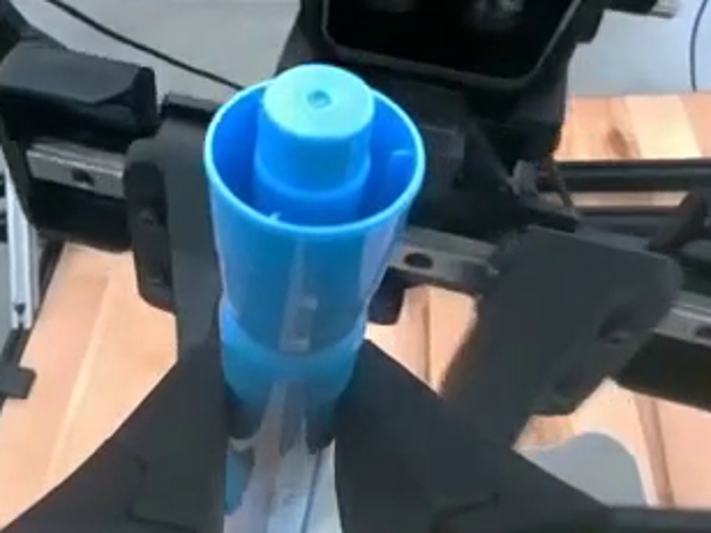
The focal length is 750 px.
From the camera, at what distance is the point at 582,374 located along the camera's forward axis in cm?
15.9

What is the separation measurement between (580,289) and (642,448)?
436 millimetres

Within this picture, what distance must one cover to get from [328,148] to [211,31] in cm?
252.5

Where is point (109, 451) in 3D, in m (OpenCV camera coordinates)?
(-0.023, 0.018, 0.068)

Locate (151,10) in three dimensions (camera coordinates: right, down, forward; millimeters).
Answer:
(-714, -904, 2526)

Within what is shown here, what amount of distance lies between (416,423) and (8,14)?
55.1cm

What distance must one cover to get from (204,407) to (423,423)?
0.076 ft

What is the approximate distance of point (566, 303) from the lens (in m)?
0.151

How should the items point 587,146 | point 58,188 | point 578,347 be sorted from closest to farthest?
point 578,347
point 58,188
point 587,146

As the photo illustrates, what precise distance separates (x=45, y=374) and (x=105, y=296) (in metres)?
0.090

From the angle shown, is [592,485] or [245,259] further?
[592,485]

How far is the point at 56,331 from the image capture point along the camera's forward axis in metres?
0.619

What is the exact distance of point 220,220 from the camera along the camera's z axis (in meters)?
0.069

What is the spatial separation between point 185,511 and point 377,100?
3.9cm

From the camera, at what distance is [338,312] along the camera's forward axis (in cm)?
7.6

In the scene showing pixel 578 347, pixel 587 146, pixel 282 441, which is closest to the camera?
pixel 282 441

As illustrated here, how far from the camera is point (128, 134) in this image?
16.0 centimetres

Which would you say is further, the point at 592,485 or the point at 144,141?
the point at 592,485

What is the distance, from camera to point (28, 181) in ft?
0.568

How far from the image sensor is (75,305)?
2.085 feet

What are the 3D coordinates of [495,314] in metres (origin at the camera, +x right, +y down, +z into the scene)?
(0.026, 0.009, 0.154)

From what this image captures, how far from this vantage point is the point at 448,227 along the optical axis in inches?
6.75

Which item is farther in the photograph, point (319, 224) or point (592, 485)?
point (592, 485)
